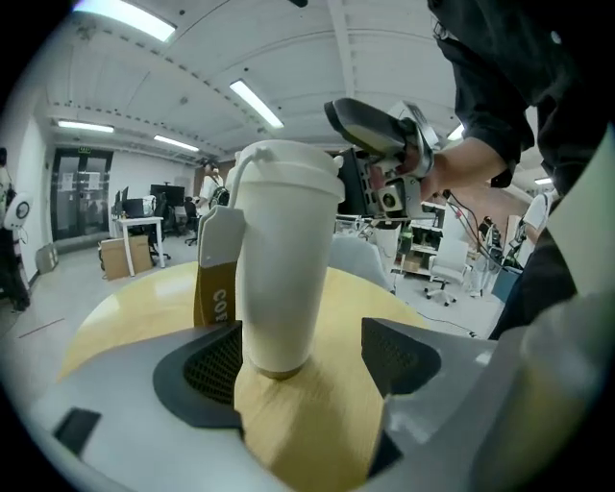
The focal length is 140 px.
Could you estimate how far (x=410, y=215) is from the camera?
0.144 metres

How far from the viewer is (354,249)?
2.630 ft

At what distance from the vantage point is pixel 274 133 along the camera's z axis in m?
3.019

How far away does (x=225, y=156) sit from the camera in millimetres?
4006

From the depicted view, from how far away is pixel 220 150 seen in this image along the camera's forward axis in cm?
380.6

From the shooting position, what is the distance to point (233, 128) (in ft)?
8.825

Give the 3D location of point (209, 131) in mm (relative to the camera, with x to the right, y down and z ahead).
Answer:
(-2479, -2927, 2666)

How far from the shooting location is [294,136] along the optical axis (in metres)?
3.168

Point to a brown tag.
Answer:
(216, 269)

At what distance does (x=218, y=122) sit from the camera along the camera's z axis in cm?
237.5

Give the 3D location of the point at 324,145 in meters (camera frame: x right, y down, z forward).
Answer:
(0.418, -2.524, 3.176)
